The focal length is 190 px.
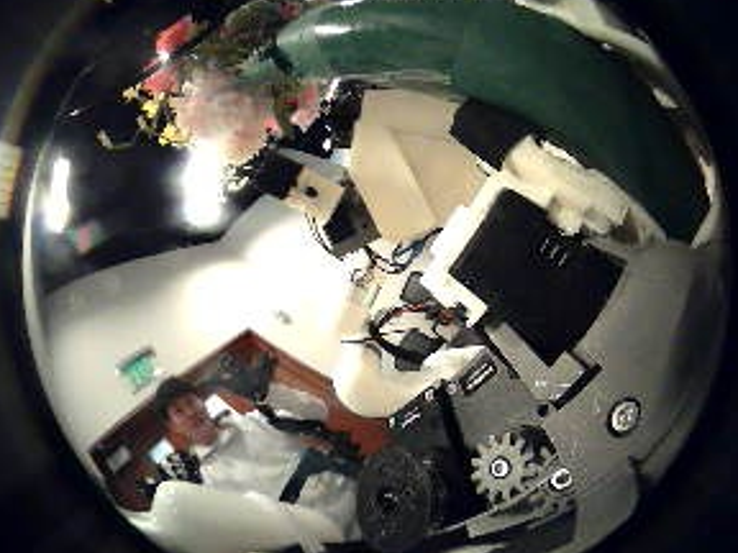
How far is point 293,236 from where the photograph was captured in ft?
8.228

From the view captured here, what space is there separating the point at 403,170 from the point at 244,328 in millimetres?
1951

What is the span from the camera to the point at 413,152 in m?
0.098

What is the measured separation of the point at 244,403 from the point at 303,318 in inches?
36.70

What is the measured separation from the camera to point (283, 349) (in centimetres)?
156.6

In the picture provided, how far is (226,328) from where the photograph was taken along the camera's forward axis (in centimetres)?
150.2

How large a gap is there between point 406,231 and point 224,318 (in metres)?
2.050

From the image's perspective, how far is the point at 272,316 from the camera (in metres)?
1.773

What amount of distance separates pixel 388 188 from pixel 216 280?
8.062ft

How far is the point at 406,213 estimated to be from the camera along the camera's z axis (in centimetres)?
12.2

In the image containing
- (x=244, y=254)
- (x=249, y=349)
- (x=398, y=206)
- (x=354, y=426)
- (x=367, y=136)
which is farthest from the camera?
(x=244, y=254)

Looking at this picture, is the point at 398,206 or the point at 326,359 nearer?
the point at 398,206

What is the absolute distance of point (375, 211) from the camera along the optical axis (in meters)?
0.123

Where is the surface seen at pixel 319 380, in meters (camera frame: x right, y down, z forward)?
(-0.414, 0.858, 1.474)

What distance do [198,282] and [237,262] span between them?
53.2cm

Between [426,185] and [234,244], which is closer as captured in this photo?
[426,185]

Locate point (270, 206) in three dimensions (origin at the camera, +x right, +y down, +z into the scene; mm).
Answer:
(-1597, -1113, 2805)

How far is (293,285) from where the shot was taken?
6.822 feet

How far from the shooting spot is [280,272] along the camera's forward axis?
2149mm

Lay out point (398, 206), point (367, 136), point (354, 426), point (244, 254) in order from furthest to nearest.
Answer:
1. point (244, 254)
2. point (354, 426)
3. point (398, 206)
4. point (367, 136)

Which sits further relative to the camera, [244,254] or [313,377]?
[244,254]

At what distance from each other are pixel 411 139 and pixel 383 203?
0.142 ft

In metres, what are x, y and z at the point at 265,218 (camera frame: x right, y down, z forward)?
(-1.569, -0.848, 2.640)
